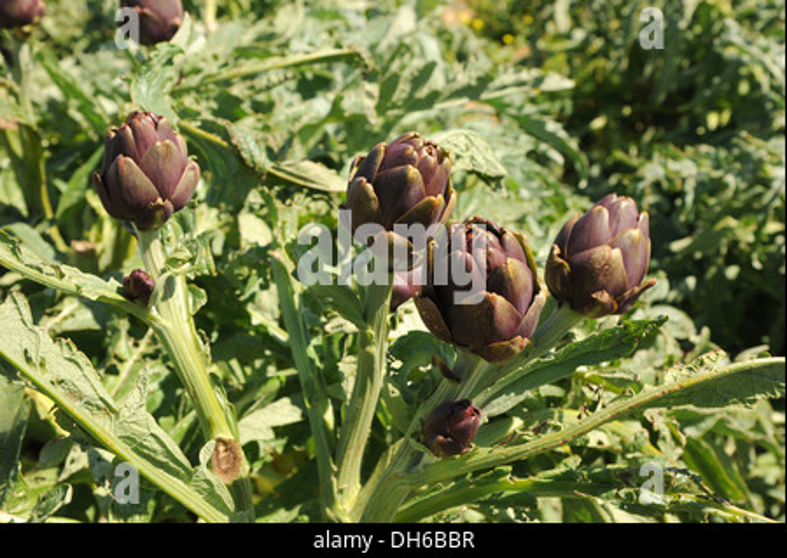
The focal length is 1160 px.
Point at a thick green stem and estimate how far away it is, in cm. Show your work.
Pixel: (193, 359)
Edge pixels: (144, 233), (252, 516)
Span in the image = sqrt((252 - 144)**2 + (516 - 233)**2) = 303 px
True span ~ 22.4 cm
Distance = focal length * true span / span in the image = 1160 * 22.4 / 303 = 85.8 cm
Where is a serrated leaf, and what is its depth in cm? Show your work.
Pixel: (565, 364)
Edge pixels: (478, 404), (665, 319)
Span in the image = sqrt((665 - 478)**2 + (404 - 319)**2) = 205 px
True span ~ 14.8 cm
Distance = focal length * true span / span in the image = 1160 * 14.8 / 205 = 83.7 cm
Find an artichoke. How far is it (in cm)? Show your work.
Pixel: (490, 303)
Edge pixels: (467, 221), (497, 361)
Span in the image = sqrt((497 - 467)**2 + (361 - 221)**2) = 143 px
True span ~ 9.1 cm
Distance = focal length * true span / span in the image = 1160 * 9.1 / 143 = 73.8 cm
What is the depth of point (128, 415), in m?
0.830
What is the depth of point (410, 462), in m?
0.845
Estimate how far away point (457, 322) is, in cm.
75.3
